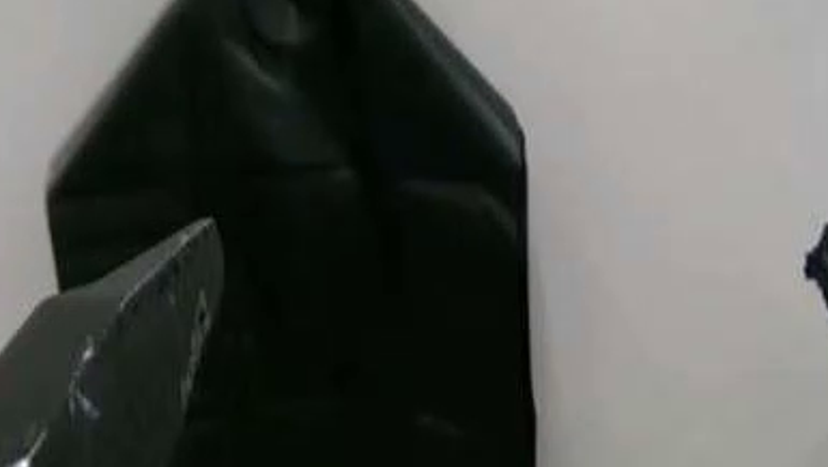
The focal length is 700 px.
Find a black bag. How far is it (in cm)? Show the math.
Position in the image: (297, 106)
Edge pixels: (50, 218), (525, 201)
Apparent span = √((525 − 50)² + (218 − 201)²) = 475 px
Real span ≈ 28.5 cm
Depth = focal length × real span ÷ apparent span = 700 × 28.5 ÷ 475 = 42.0 cm
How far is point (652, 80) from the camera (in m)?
0.430
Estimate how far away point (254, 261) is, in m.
0.447
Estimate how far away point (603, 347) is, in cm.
46.3
